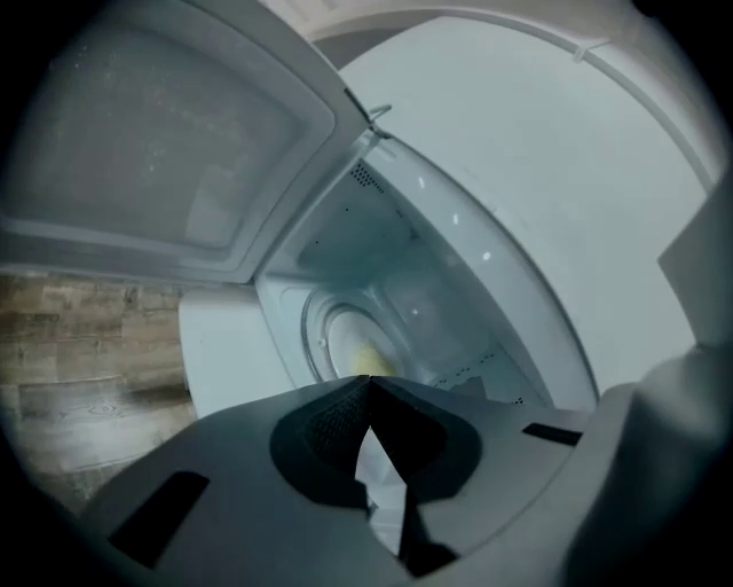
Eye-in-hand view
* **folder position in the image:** not in this picture
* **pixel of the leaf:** not in frame
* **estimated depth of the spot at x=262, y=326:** 0.205m
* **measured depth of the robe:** robe not found
